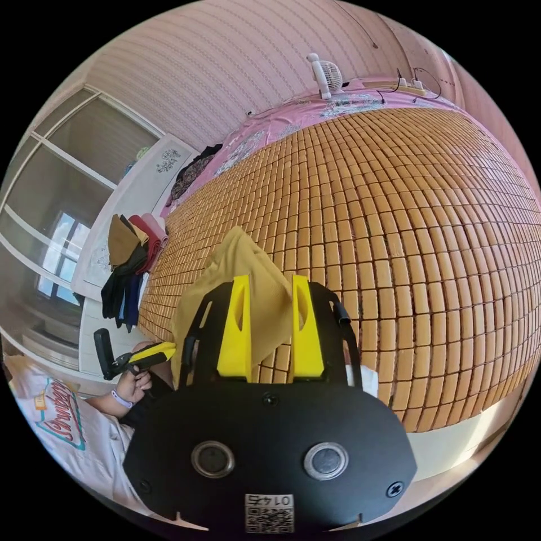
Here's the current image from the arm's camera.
**Question:** How far is the point at (391, 196) from me, looking through this camera, in centimetres?
**Answer:** Around 21 cm

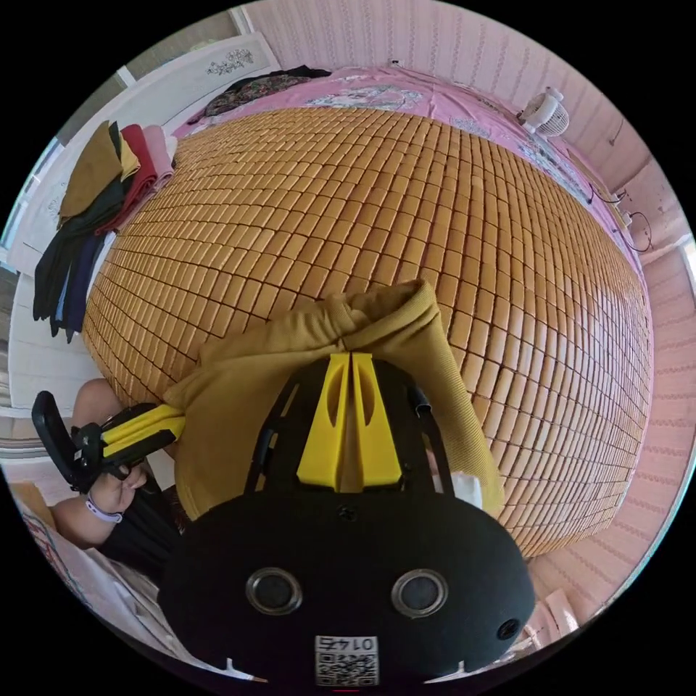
**Question:** How far is the point at (351, 291) from me, looking through this camera, in centimetres?
**Answer:** Around 21 cm

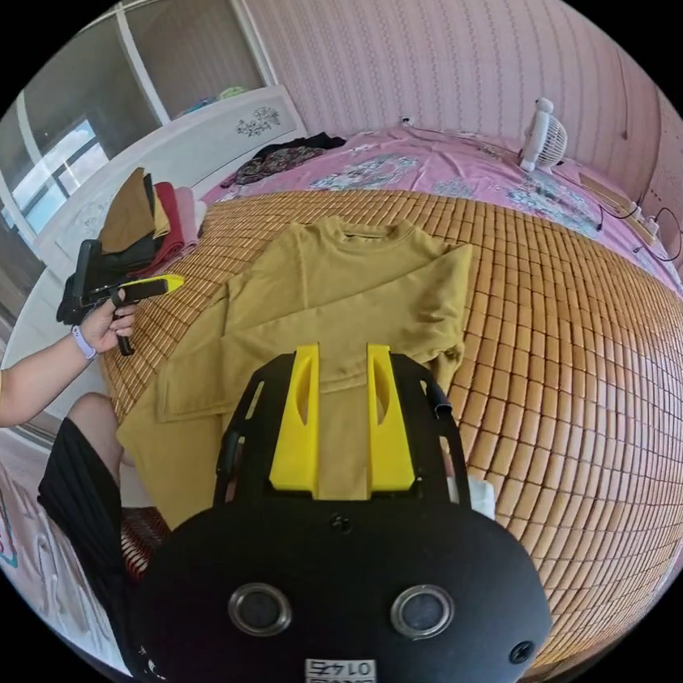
**Question:** How far is the point at (491, 372) from me, looking through this camera, in centimetres?
**Answer:** Around 25 cm

